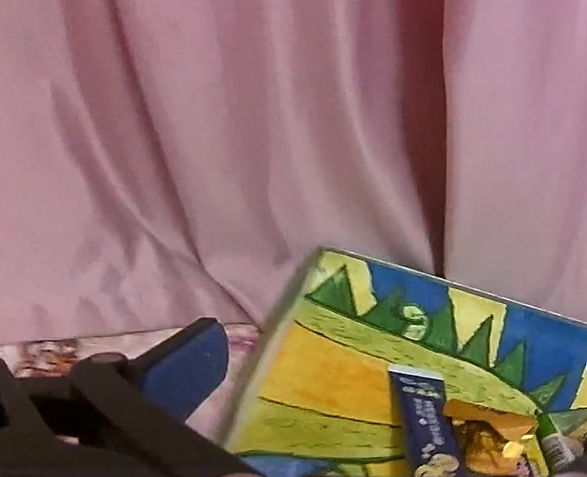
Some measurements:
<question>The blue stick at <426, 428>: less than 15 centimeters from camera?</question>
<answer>no</answer>
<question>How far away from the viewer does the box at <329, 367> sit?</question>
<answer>41.5 centimeters</answer>
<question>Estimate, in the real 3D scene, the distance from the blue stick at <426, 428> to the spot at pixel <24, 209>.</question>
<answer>34.8 centimeters</answer>
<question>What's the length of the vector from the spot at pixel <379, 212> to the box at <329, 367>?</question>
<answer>14.0 centimeters</answer>
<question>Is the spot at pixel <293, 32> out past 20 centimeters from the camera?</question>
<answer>yes</answer>
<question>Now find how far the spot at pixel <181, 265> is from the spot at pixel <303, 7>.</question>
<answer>22.9 centimeters</answer>
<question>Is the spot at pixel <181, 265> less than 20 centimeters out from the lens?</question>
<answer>no</answer>
